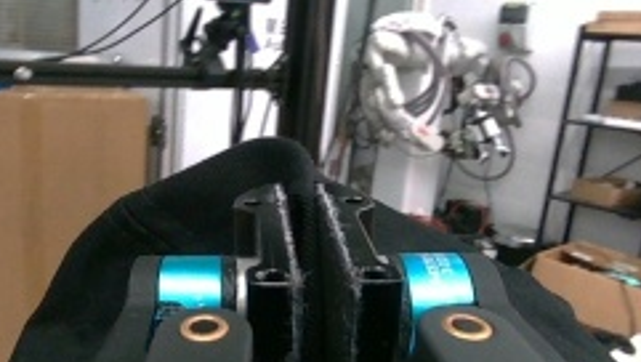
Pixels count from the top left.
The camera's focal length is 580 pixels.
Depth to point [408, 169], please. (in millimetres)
3081 mm, roughly.

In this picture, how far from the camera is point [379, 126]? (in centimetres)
It's about 296.3 cm away.

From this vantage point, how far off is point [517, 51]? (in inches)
Approximately 133.5 in.

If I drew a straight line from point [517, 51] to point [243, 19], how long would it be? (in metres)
The distance is about 2.603 m.

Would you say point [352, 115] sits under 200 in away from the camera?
Yes.

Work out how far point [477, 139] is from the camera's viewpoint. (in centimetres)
298.6 cm.

